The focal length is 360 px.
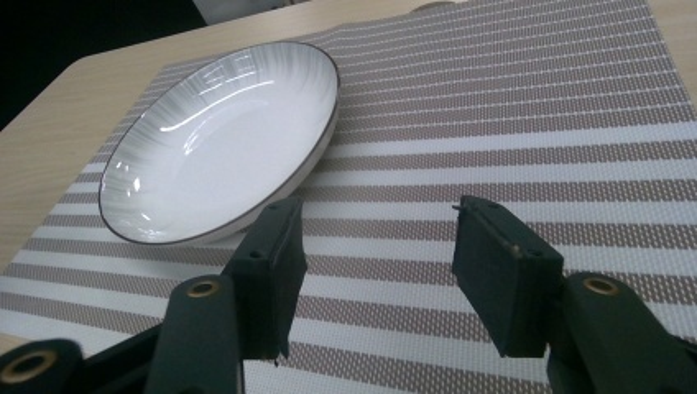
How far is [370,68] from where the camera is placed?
0.918 feet

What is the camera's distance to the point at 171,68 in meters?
0.407

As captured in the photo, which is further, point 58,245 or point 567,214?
point 58,245

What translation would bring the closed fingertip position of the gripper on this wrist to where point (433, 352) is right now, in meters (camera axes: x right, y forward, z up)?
(0.026, 0.034, -0.057)

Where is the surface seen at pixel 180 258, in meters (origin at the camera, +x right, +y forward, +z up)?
(-0.106, 0.225, -0.039)

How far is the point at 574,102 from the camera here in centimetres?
19.6

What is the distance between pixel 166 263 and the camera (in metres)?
0.227

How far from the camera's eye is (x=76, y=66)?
52.7 cm

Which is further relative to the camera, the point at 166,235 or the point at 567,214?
the point at 166,235

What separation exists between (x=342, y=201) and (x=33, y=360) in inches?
6.39

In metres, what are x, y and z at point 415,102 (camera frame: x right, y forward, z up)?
(0.045, 0.239, 0.063)

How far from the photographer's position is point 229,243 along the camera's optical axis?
0.716ft

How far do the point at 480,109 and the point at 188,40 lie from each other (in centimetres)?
38.8

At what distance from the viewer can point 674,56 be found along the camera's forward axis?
192mm

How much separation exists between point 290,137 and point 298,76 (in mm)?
54

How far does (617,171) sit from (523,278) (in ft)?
0.472

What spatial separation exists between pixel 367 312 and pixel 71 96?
20.03 inches

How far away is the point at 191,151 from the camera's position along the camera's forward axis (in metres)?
0.289

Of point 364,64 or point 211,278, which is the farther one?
point 364,64

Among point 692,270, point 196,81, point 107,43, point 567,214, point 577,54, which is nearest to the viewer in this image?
point 692,270

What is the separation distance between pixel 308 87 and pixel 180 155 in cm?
11.9

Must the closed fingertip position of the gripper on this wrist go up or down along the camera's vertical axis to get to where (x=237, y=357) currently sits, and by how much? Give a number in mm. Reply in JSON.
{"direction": "down", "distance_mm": 17}

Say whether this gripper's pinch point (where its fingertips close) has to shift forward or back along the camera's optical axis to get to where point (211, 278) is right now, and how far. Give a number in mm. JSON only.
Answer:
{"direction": "back", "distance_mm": 41}

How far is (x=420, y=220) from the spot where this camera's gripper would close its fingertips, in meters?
0.078

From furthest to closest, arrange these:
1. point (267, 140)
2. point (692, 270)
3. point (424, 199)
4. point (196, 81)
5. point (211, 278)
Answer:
point (196, 81), point (267, 140), point (424, 199), point (692, 270), point (211, 278)

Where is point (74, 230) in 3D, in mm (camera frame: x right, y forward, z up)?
(-217, 282, -27)

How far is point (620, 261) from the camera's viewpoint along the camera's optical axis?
0.469 ft
